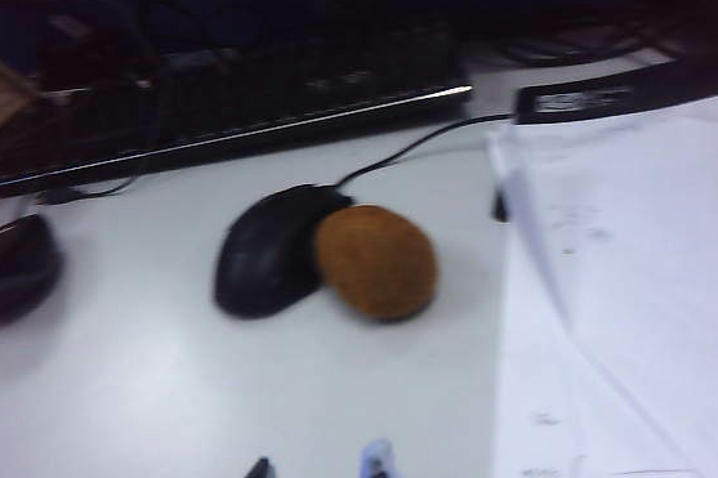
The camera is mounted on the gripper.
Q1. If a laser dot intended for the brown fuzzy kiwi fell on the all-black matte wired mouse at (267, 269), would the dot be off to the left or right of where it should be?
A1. Left.

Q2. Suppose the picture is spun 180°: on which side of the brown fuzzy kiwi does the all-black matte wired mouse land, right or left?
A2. Right.

